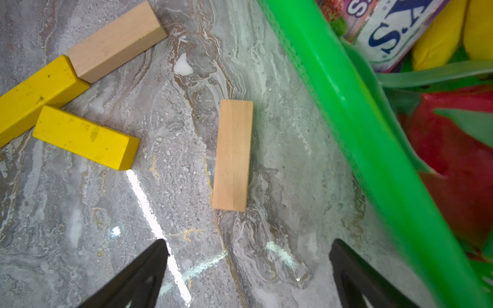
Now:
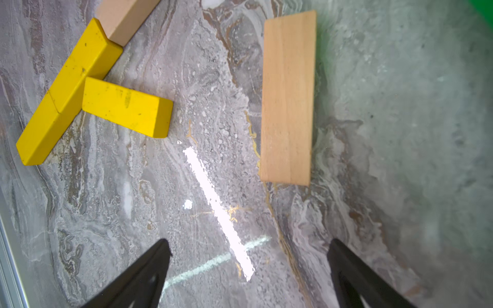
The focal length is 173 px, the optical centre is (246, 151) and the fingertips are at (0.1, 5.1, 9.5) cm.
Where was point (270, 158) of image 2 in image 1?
[220, 192]
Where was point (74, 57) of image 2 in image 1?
[30, 84]
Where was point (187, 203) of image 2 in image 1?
[144, 228]
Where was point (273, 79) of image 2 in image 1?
[225, 138]
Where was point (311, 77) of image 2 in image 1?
[249, 141]
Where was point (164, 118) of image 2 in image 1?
[130, 154]
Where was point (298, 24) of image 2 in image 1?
[242, 107]
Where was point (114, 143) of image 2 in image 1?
[66, 170]
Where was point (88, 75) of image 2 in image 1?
[47, 103]
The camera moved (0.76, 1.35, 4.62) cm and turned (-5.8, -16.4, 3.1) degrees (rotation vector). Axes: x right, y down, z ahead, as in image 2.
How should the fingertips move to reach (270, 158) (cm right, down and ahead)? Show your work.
Match in image 1: (220, 192)
Lens distortion: small, but non-square pixels can throw off triangulation
Depth by eye ≈ 10.3 cm
Right of the camera = (x - centre x) * depth / focal length = (270 - 246) * 10.3 / 173 = 1.4 cm
Down from the camera = (y - centre y) * depth / focal length = (158 - 151) * 10.3 / 173 = 0.4 cm
Offset = (right, down, depth) - fingertips = (1.4, 0.4, 10.3) - (0.1, 5.1, 9.5) = (1.3, -4.7, 0.8) cm
Between the fingers? no
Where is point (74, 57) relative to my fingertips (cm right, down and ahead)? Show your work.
Match in image 1: (30, 84)
Lens distortion: small
Corrected for the turn = (30, 84) rotated by (5.8, 16.4, -3.1) degrees = (118, 91)
Disparity in x = 118 - 74 = 44 px
Pixels from centre = 118 - 246 = -128 px
Depth = (focal length * move right - pixels from centre * move ahead) / disparity = (173 * 0.76 - (-128) * 4.62) / 44 = (131.48 - (-591.36)) / 44 = 722.84 / 44 = 16.4 cm
Right of the camera ≈ -16.4 cm
Down from the camera ≈ -8.3 cm
Offset = (right, down, depth) - fingertips = (-16.4, -8.3, 16.4) - (0.1, 5.1, 9.5) = (-16.5, -13.4, 6.9) cm
Between the fingers? no
